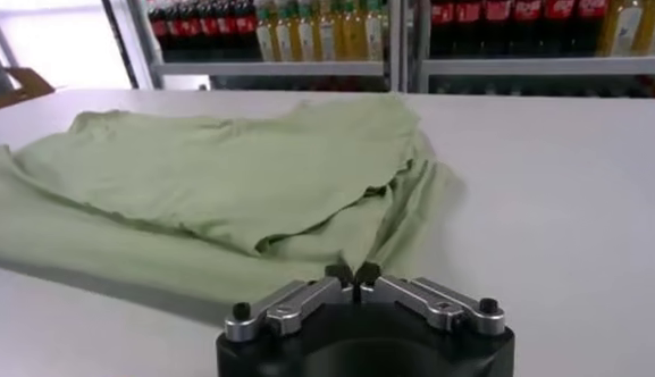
Prompt: Which is closest to the camera between point (310, 41) and the shirt located at (226, 168)?
Response: Looks like the shirt located at (226, 168).

Prompt: How much farther off is point (532, 47) than point (101, 139) in metres? Round it.
Response: Something like 0.41 m.

Prompt: So how far away from us is point (81, 190) in this picture in metres? Round it.
Response: About 0.42 m.

Prompt: Estimate how far from the lens point (428, 147) is. Answer in metres. Round it.
Response: Maybe 0.44 m.

